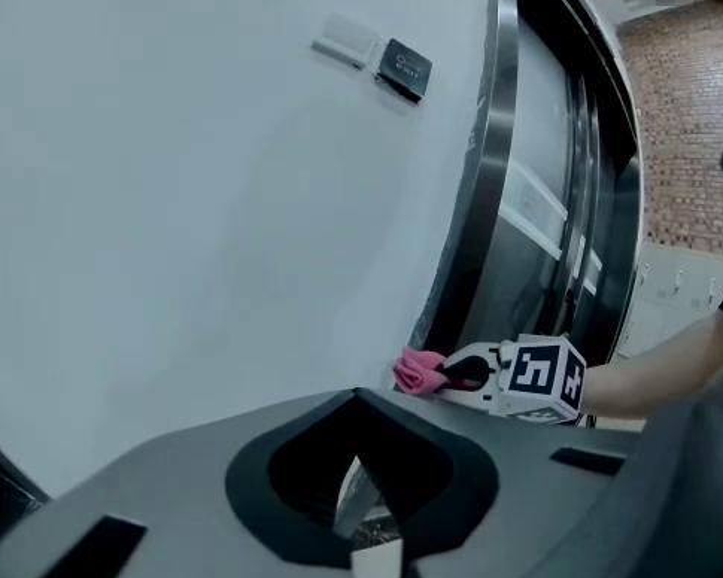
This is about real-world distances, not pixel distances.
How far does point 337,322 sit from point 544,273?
95.3 centimetres

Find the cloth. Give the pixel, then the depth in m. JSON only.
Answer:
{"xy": [418, 371], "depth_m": 0.304}

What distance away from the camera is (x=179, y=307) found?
0.24 meters

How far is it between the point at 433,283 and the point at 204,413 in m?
0.41

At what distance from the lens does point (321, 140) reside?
25.0 centimetres

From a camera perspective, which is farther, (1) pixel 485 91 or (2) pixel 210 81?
(1) pixel 485 91

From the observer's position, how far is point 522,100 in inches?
22.33

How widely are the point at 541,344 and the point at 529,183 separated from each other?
749 mm

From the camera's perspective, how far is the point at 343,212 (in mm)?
285

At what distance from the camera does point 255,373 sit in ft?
0.96

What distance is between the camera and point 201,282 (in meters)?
0.24

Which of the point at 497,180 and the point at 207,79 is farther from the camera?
the point at 497,180

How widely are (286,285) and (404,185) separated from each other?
219 mm

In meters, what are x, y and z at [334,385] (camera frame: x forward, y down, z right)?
(0.345, 0.154, -0.042)

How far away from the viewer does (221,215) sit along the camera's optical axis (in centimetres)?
23.2

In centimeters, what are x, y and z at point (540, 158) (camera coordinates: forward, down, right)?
(65.3, -49.0, 70.1)

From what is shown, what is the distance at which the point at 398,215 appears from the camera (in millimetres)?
314

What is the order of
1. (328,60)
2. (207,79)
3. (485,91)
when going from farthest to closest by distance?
(485,91)
(328,60)
(207,79)
